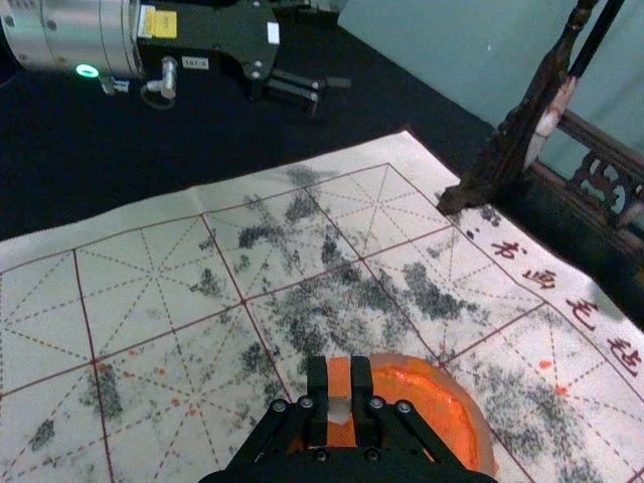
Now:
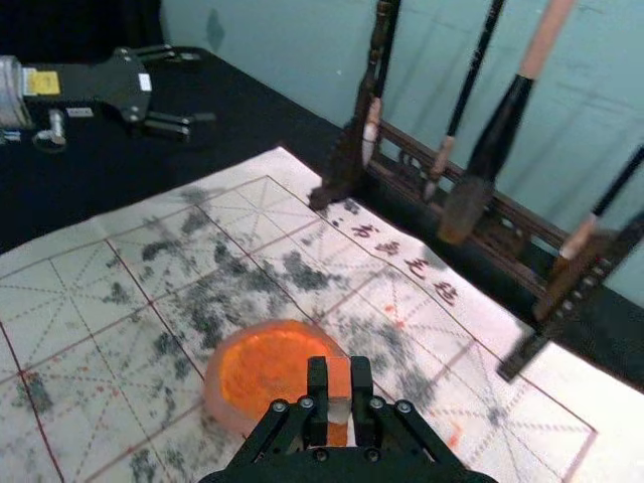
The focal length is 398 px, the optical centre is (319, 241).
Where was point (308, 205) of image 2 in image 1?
[436, 206]
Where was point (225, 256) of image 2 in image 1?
[335, 256]
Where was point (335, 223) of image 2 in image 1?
[470, 234]
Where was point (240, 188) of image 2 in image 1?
[356, 175]
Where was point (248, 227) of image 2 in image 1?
[363, 224]
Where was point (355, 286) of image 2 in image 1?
[497, 323]
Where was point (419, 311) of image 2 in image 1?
[589, 377]
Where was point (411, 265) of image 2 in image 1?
[574, 307]
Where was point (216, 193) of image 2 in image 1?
[328, 177]
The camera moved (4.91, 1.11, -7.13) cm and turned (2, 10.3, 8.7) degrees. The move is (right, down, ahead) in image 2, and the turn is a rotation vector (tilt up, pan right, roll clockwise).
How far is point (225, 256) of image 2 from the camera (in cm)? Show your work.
In image 1: (335, 256)
Lens distortion: small
With the camera's turn undone = (335, 256) rotated by (-2, -10.3, -8.7) degrees = (267, 273)
Parallax in x = 267 - 225 = 42 px
Pixels from centre = 267 - 319 = -52 px
Depth = (focal length × move right - pixels from centre × move ahead) / parallax = (398 × 4.91 - (-52) × (-7.13)) / 42 = (1954.18 - 370.76) / 42 = 1583.42 / 42 = 37.7 cm
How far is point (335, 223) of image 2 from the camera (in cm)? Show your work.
In image 1: (470, 234)
Lens distortion: small
With the camera's turn undone = (470, 234) rotated by (-2, -10.3, -8.7) degrees = (391, 232)
Parallax in x = 391 - 335 = 56 px
Pixels from centre = 391 - 319 = 72 px
Depth = (focal length × move right - pixels from centre × move ahead) / parallax = (398 × 4.91 - 72 × (-7.13)) / 56 = (1954.18 - (-513.36)) / 56 = 2467.54 / 56 = 44.1 cm
